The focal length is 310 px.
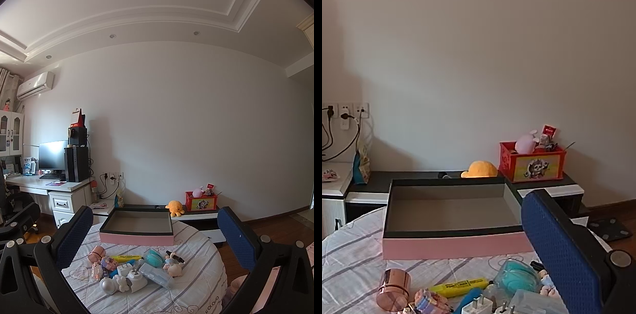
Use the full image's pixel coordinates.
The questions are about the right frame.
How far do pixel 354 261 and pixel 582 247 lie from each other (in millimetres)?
493

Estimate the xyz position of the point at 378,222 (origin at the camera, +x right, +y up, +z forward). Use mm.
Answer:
(-202, -143, 629)

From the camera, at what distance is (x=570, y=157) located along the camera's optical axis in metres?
1.934

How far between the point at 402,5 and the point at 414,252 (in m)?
1.374

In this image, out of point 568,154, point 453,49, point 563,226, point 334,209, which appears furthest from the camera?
point 568,154

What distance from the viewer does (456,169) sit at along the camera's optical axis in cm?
178.8

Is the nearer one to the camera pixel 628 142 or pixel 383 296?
pixel 383 296

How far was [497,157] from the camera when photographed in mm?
1821

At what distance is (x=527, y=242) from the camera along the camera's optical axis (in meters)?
0.566

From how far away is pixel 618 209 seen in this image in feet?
7.035

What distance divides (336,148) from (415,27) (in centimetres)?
78.8

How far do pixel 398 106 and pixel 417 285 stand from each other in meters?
1.296

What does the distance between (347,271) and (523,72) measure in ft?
4.881

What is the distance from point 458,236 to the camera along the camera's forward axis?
533 mm

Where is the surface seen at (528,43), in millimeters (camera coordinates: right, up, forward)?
(300, 613, 1677)

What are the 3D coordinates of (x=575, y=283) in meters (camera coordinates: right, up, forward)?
(0.030, -0.037, 0.085)

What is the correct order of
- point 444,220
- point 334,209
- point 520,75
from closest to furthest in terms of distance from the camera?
point 444,220 < point 334,209 < point 520,75

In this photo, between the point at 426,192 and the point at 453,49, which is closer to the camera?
the point at 426,192

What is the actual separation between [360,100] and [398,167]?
0.428 meters

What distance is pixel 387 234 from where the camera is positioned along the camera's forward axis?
1.668 ft

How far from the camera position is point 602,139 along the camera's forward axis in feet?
6.417

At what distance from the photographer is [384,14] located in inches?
57.62

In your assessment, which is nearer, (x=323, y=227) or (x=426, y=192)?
(x=426, y=192)
